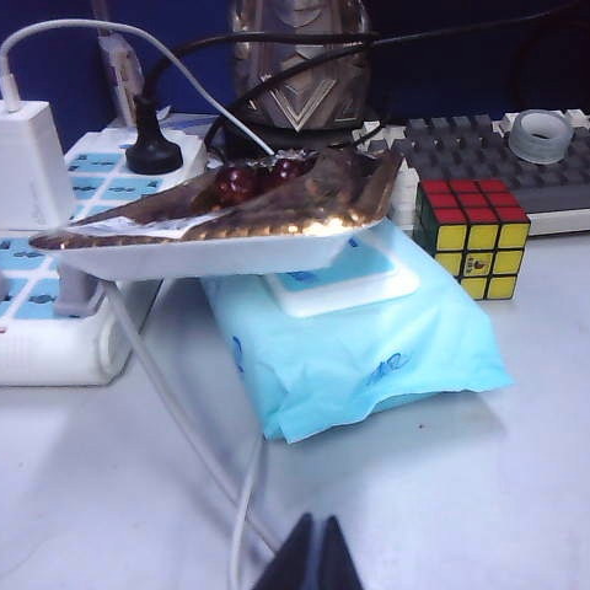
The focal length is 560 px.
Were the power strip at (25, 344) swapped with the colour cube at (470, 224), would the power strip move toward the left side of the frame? no
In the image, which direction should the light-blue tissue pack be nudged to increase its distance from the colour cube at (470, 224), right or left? left
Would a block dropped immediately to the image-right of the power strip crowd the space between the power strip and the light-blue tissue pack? yes
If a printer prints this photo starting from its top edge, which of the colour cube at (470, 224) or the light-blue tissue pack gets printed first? the colour cube
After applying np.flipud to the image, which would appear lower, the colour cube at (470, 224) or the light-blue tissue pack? the colour cube
